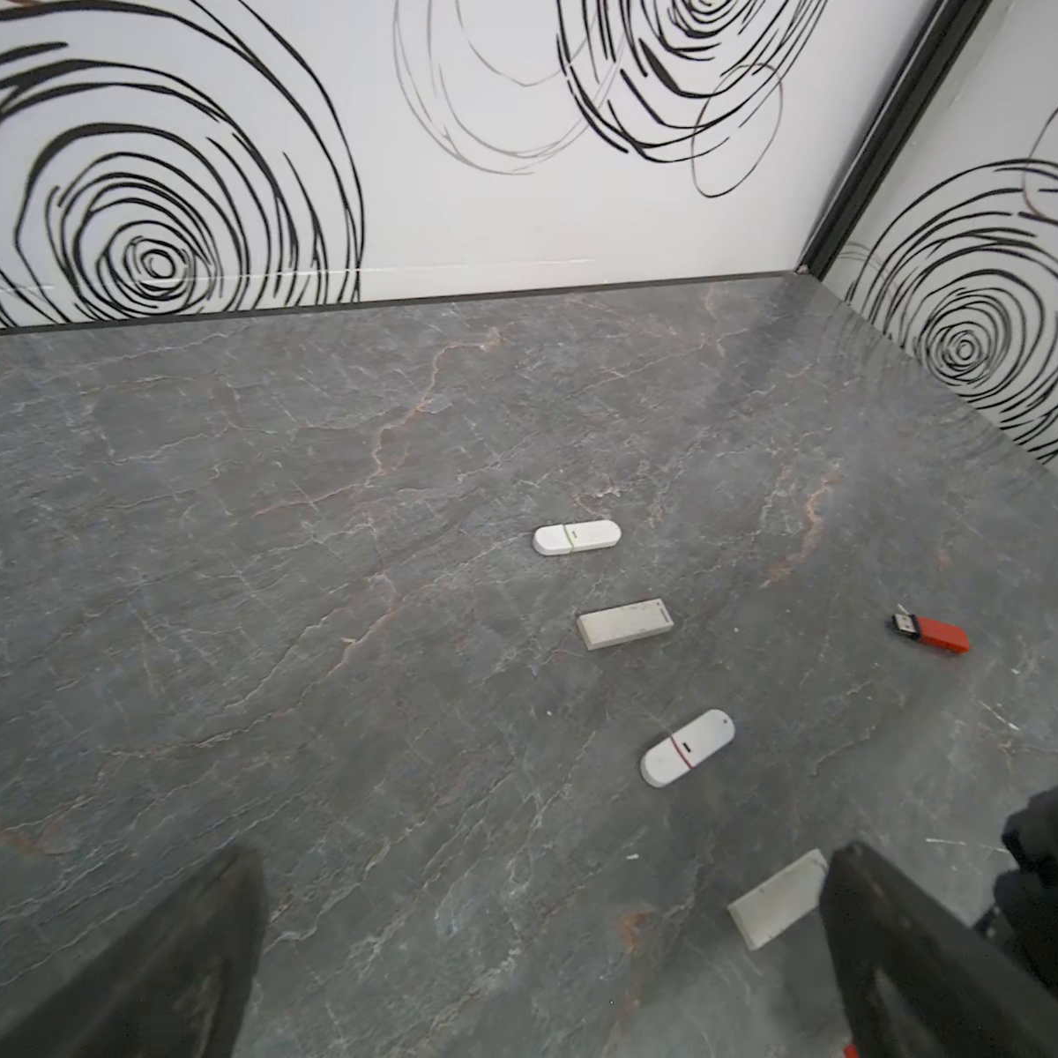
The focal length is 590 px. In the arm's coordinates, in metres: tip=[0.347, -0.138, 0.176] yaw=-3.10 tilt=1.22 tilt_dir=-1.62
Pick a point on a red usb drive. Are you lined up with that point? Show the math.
Red usb drive: at (936, 633)
Going straight down, the gripper lands at: (424, 1004)
Error right in the image ≈ 0.318 m
Error up in the image ≈ 0.197 m
Image right, in the arm's axes = (cos(yaw), sin(yaw)) = (cos(-3.10), sin(-3.10)) = (-0.999, -0.042)
Image up, in the arm's axes = (-sin(yaw), cos(yaw)) = (0.042, -0.999)
Move = error right * image right + error up * image up = 0.318 * (-0.999, -0.042) + 0.197 * (0.042, -0.999) = (-0.309, -0.210) m
Target = tip + move = (0.347, -0.138) + (-0.309, -0.210) = (0.038, -0.348) m
Length of the move = sqrt((-0.309)^2 + (-0.210)^2) = 0.374 m
Lined up (within 0.02 m)? 0.374 >= 0.02, so no
